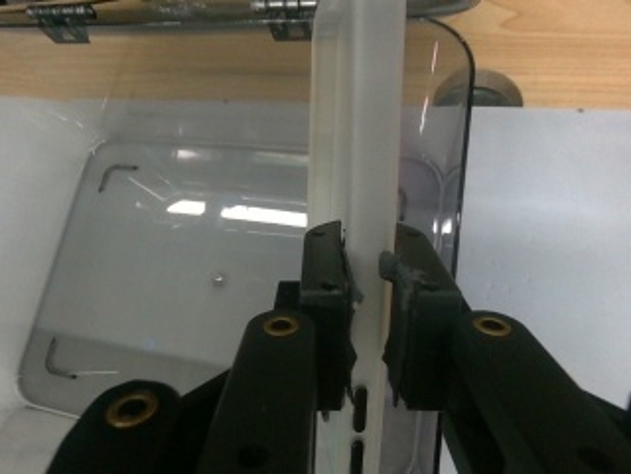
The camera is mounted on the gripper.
**Question:** Looking at this photo, what's the depth of the spot at column 330, row 291? Give it in cm. Roughly is fine.
**Answer:** 8 cm

**Question:** Looking at this photo, what's the depth of the flat translucent panel at pixel column 359, row 149? Give it in cm. Roughly is fine.
**Answer:** 9 cm

**Question:** Looking at this photo, what's the depth of the spot at column 180, row 253? Give it in cm. Roughly is fine.
**Answer:** 24 cm

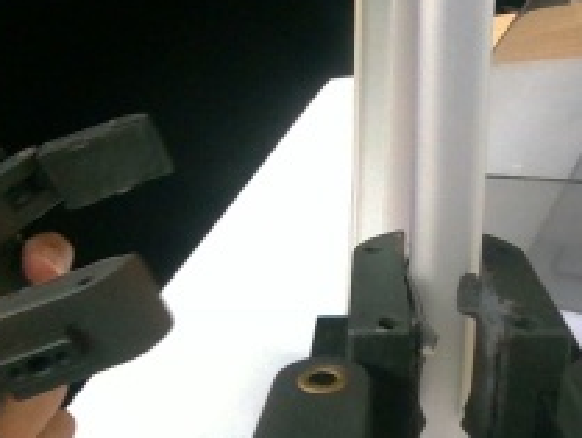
**Question:** Looking at this photo, what's the depth of the spot at column 29, row 193? Give it in cm. Roughly is fine.
**Answer:** 23 cm

**Question:** Looking at this photo, what's the depth of the spot at column 299, row 419? Give it in cm. Roughly is fine.
**Answer:** 6 cm

**Question:** Looking at this photo, what's the depth of the spot at column 193, row 65? Give it in cm. Roughly is fine.
**Answer:** 103 cm

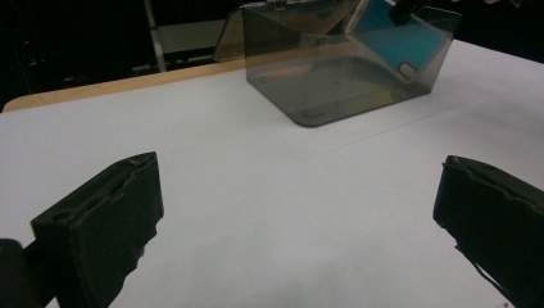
**Question:** Looking at this photo, what's the depth of the spot at column 347, row 218? Give it in cm. Roughly is fine.
**Answer:** 21 cm

**Question:** Looking at this photo, what's the depth of the box at pixel column 308, row 96? Give it in cm. Roughly is fine.
**Answer:** 28 cm

**Question:** Looking at this photo, what's the depth of the spot at column 398, row 22? Give it in cm. Roughly is fine.
**Answer:** 37 cm

